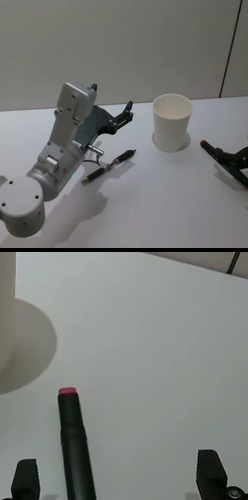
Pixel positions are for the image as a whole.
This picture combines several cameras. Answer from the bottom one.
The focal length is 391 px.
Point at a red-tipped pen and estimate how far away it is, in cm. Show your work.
Pixel: (76, 458)
Edge pixels: (65, 472), (91, 467)
Apparent size = sqrt((91 - 65)^2 + (472 - 467)^2) = 26 px
Actual size: about 1.5 cm
Depth = focal length * actual size / apparent size = 391 * 1.5 / 26 = 22.6 cm
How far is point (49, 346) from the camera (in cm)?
28.7
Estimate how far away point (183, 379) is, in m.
0.283
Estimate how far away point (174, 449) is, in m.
0.253
